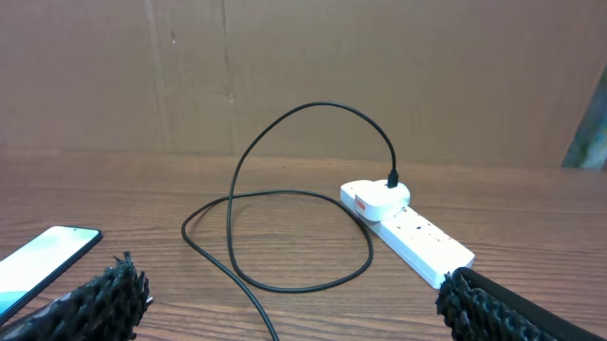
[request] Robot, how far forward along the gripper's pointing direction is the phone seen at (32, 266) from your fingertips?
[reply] The phone seen at (32, 266): 18.8 cm.
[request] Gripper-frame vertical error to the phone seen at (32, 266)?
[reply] Go 16.7 cm down.
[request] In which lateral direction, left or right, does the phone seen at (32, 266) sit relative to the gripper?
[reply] Left for the phone seen at (32, 266).
